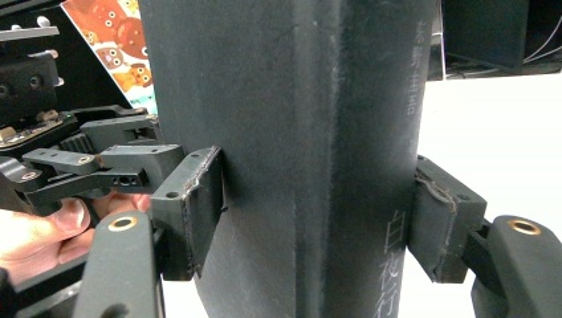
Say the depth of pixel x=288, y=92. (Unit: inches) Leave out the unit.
2.5

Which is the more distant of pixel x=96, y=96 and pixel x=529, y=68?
pixel x=529, y=68

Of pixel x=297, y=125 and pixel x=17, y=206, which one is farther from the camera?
pixel x=17, y=206

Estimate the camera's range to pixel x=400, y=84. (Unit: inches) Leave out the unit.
2.4

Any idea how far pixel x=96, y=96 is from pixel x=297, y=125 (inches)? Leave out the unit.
47.0

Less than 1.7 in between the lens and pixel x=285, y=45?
No.

